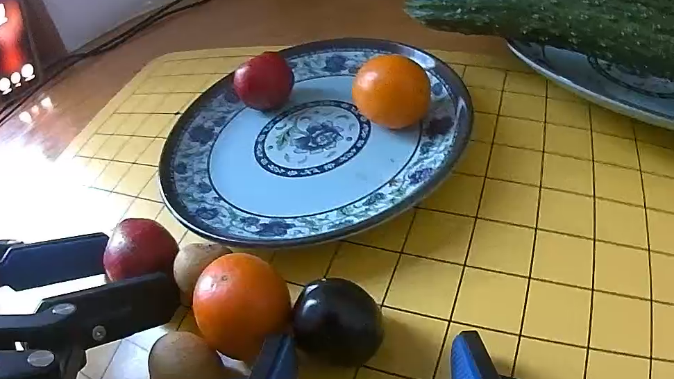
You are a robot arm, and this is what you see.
### Depth to the yellow grid board, please.
A: 0.133 m B: 0.275 m
A

### Please determine how far apart the cucumbers seen at (638,37) and the blue-patterned plate seen at (447,154) are.
A: 0.050 m B: 0.230 m C: 0.495 m D: 0.107 m
D

### I want to know how far the plum is from the camera.
A: 0.057 m B: 0.227 m C: 0.453 m D: 0.114 m
D

